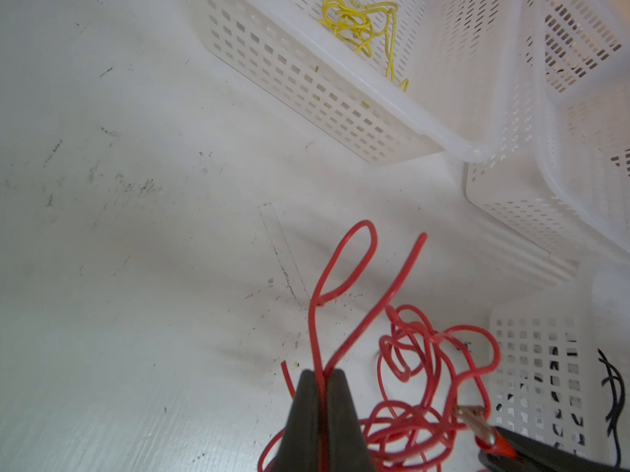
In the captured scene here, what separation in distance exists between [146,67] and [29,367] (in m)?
0.202

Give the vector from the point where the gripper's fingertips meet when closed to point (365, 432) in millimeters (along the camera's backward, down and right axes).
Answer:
(-43, 46, 25)

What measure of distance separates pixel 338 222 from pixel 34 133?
0.219m

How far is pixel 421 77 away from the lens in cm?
29.8

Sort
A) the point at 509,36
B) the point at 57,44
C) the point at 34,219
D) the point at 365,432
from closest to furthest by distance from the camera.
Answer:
the point at 365,432
the point at 34,219
the point at 57,44
the point at 509,36

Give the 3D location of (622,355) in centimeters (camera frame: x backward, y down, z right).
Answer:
(-31.0, 13.7, 37.9)

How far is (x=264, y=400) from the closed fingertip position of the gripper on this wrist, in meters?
0.121

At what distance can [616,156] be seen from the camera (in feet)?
1.158

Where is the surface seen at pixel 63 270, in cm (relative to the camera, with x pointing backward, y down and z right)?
(-16.6, 2.0, -15.4)

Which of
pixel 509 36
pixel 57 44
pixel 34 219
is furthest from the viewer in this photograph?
pixel 509 36

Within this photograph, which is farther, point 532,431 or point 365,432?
point 532,431

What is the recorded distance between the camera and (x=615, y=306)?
0.250 meters

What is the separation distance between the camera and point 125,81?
201 mm

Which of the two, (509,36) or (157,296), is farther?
(509,36)

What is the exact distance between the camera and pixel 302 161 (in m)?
0.242

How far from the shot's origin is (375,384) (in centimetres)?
22.5

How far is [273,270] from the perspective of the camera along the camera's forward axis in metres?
0.213

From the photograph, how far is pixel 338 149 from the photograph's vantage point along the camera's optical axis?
26.0cm

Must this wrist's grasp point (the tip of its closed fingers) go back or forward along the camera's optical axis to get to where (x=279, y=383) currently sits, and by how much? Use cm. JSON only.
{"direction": "forward", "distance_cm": 10.3}

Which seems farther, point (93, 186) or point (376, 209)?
point (376, 209)

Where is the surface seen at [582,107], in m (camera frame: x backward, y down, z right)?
(-0.413, -0.196, 0.437)

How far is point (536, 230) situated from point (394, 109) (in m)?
0.264

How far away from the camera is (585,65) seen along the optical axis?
0.398m

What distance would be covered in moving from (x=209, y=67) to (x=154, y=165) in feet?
0.315

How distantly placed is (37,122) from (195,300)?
0.148m

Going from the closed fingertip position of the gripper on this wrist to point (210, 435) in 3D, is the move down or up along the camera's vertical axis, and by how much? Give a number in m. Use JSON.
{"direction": "down", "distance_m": 0.072}

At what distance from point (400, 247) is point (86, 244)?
0.821 feet
